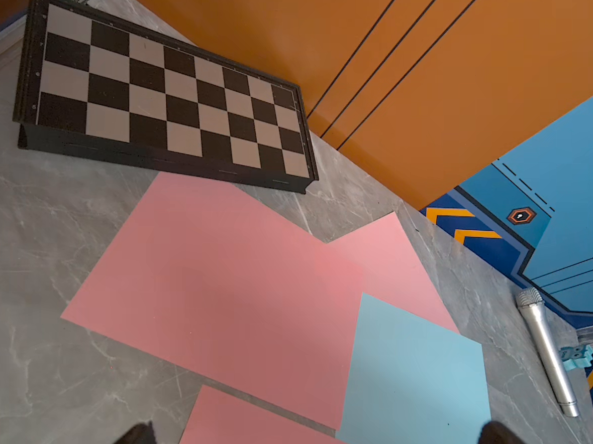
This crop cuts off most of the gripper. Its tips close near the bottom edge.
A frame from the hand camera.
What left-right shift would put the TCP in line with the pink paper at column 211, row 285 (mm)? No need to be exact. Format: JSON Use signs: + is left. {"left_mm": 117}
Left or right of the claw is the black-and-grey checkered board at column 124, row 89? Format: JSON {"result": "left"}
How far past the fingertips, in the pointing direction, is the pink paper at column 211, row 285 (mm)? No need to be exact. Format: JSON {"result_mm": 247}
